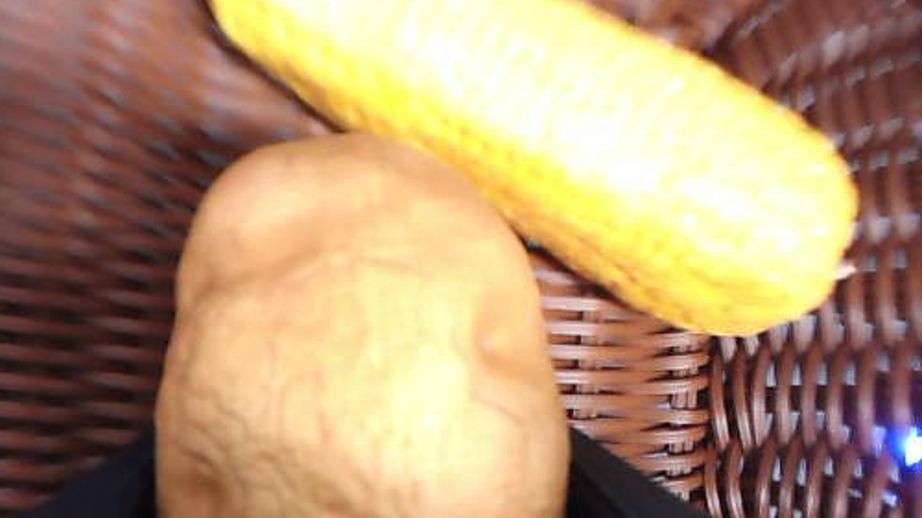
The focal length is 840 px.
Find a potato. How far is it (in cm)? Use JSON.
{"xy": [364, 447], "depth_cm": 8.4}
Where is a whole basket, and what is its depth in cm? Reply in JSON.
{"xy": [6, 100], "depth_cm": 16.6}
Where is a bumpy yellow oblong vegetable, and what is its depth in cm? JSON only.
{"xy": [659, 174], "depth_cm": 14.9}
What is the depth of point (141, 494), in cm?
10.4
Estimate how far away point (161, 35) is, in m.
0.169
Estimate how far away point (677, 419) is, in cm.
18.0
